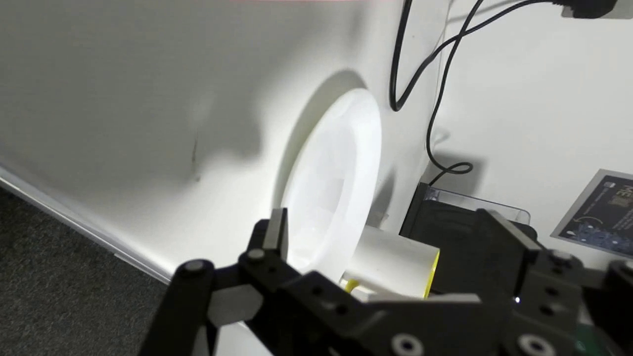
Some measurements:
* **point (518, 238) camera depth:** 12.5 centimetres
* **closer: point (439, 123) or point (68, 296):** Point (439, 123)
* **point (271, 71) depth estimate:** 18.5 centimetres
* **farthest of point (591, 233) and point (452, 55):** Point (591, 233)
* **range to point (391, 27):** 33.7 centimetres
* **real distance point (591, 233) to point (518, 238):** 97.8 centimetres
* **spatial distance point (68, 296) to point (271, 71):** 122.1 centimetres
